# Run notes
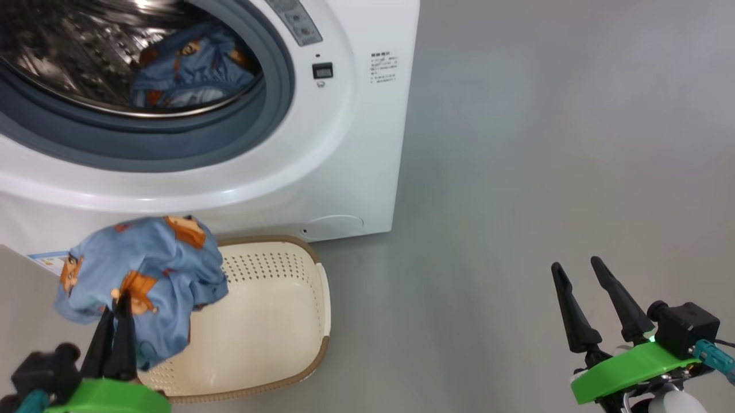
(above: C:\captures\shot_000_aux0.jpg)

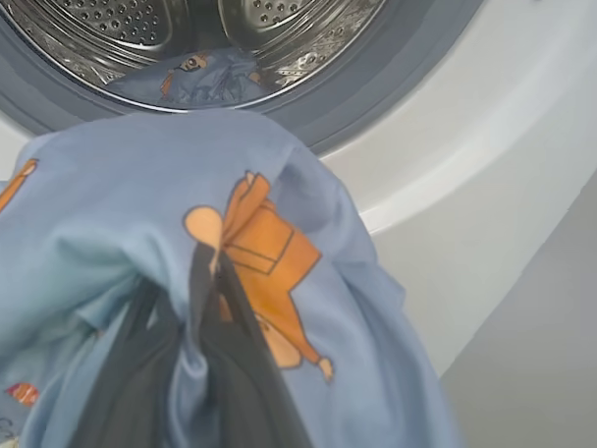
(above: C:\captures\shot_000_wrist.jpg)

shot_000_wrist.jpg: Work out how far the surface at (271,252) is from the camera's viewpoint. Roughly 10.5 centimetres.
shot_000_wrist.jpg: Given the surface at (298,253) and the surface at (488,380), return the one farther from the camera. The surface at (488,380).
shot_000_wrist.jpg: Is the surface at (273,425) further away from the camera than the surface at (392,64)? No.
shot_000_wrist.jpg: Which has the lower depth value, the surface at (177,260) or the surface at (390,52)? The surface at (177,260).
